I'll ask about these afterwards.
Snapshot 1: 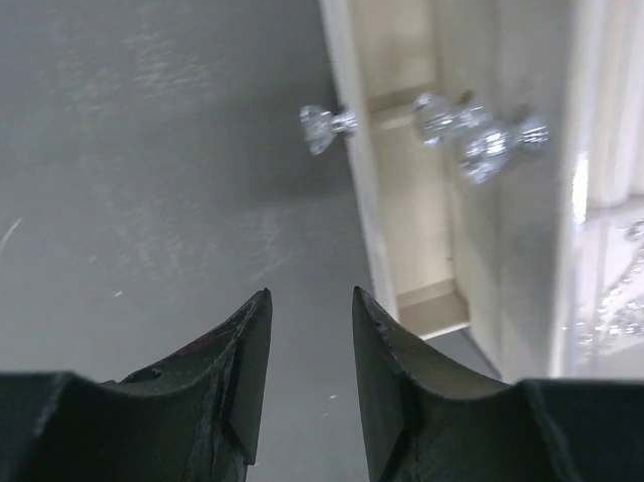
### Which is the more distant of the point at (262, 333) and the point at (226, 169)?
The point at (226, 169) is the farther one.

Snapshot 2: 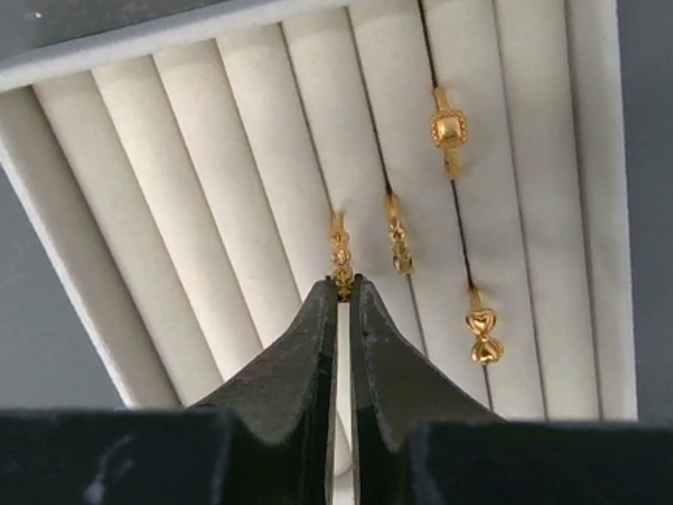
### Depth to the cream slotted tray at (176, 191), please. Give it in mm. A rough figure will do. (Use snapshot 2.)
152 millimetres, roughly.

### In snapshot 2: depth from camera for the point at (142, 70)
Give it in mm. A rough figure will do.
It's roughly 136 millimetres from the lens.

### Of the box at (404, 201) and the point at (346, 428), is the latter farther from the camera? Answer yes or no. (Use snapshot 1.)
Yes

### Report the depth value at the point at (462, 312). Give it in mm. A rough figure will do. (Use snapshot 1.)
Estimated at 241 millimetres.

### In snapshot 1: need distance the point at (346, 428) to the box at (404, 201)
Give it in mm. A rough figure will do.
Estimated: 163 millimetres.

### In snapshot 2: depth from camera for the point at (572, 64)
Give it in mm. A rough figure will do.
130 millimetres from the camera.

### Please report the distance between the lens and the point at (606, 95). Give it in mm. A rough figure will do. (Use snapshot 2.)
That's 124 millimetres.

